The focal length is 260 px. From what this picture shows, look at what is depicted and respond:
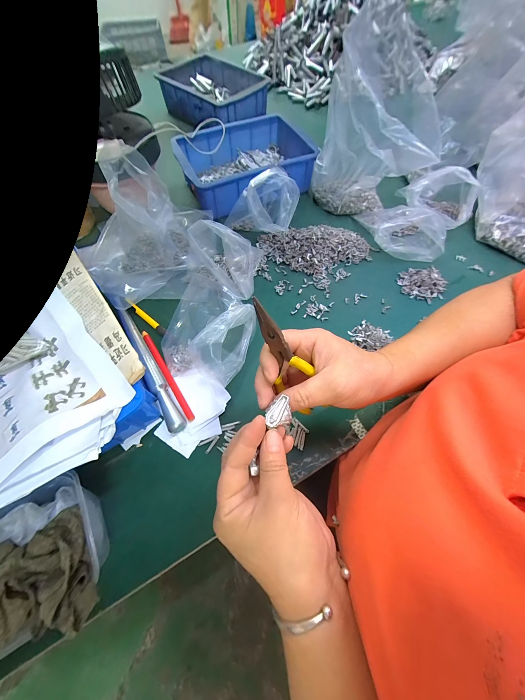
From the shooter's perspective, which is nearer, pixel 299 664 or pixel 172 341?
pixel 299 664

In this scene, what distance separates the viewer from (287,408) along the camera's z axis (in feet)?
0.677

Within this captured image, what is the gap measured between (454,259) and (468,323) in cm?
26.2

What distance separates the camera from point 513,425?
151 mm

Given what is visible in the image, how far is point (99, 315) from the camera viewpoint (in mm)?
286

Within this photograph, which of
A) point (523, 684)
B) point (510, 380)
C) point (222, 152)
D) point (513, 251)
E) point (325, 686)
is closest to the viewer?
point (523, 684)

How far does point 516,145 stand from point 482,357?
1.250 feet

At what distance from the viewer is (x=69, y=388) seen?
0.831 ft

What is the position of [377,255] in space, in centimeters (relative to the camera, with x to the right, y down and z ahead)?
(20.1, -16.5, 44.4)

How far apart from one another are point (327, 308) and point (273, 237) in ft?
0.550

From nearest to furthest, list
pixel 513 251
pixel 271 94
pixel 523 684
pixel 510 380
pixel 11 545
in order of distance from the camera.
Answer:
pixel 523 684, pixel 510 380, pixel 11 545, pixel 513 251, pixel 271 94

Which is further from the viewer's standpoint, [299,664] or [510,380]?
[510,380]

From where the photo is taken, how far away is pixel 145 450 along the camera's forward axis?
0.309 metres

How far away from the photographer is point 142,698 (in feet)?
2.316

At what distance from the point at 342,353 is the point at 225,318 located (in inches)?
6.81

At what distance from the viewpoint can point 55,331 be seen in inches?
11.57

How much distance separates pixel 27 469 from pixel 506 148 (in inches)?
26.98

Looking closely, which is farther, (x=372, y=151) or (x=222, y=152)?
(x=222, y=152)

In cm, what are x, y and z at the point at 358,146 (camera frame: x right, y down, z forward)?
(15.4, -32.6, 40.8)

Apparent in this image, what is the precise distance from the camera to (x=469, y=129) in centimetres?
48.7

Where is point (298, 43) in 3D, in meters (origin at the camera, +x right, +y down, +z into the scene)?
(0.095, -0.814, 0.677)

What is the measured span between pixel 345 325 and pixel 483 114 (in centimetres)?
50.3

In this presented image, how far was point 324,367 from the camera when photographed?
210 millimetres
